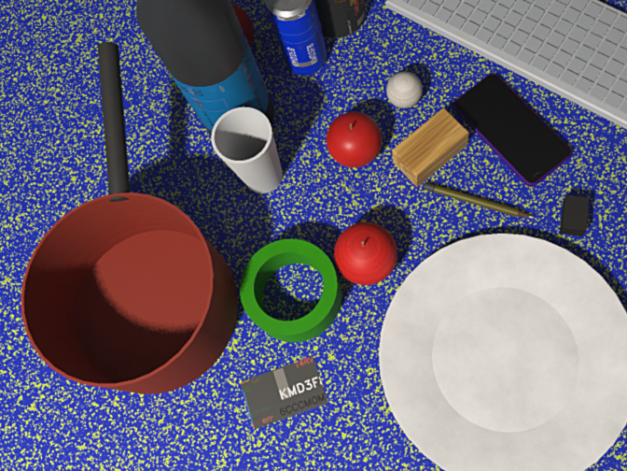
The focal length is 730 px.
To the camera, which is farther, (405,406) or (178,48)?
(405,406)

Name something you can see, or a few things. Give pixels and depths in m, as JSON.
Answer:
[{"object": "pot", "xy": [127, 280], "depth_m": 0.862}, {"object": "ball", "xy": [404, 90], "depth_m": 0.844}, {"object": "cup", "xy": [244, 143], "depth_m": 0.842}]

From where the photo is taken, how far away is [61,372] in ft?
2.374

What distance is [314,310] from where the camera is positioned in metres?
0.774

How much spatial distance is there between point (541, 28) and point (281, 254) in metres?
0.416

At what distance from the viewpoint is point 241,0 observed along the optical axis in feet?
3.149

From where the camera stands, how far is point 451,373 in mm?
778

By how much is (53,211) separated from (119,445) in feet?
0.972

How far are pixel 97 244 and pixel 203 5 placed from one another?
1.065 feet

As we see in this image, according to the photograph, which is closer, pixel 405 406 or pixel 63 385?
pixel 405 406

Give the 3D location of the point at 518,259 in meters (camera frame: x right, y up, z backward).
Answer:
(0.225, -0.026, -0.794)

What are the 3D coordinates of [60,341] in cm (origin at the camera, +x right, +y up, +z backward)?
(-27.3, -11.4, -79.9)

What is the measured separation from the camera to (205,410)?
808 mm

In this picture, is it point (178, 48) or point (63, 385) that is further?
point (63, 385)

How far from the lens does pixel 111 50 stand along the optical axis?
2.606ft

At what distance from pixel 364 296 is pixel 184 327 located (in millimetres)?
208

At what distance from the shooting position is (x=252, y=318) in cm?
78.1

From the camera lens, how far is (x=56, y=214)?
0.905 meters
